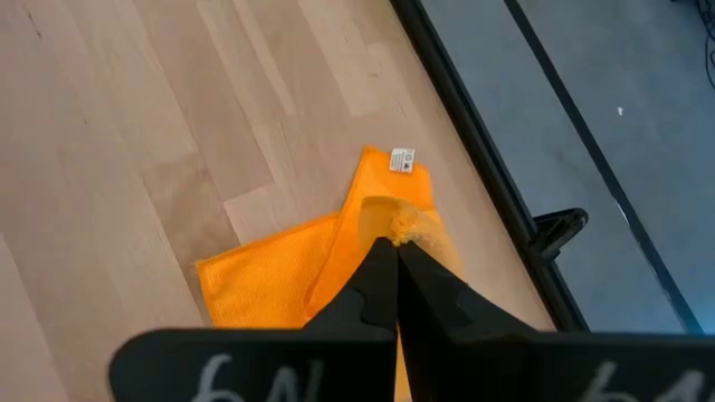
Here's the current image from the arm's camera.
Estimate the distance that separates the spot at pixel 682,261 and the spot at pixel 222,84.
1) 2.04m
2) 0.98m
1
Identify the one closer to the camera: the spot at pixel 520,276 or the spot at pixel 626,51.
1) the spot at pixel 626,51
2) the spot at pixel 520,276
2
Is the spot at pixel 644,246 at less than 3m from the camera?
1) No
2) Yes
2
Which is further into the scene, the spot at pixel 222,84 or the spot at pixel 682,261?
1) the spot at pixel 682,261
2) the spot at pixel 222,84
1
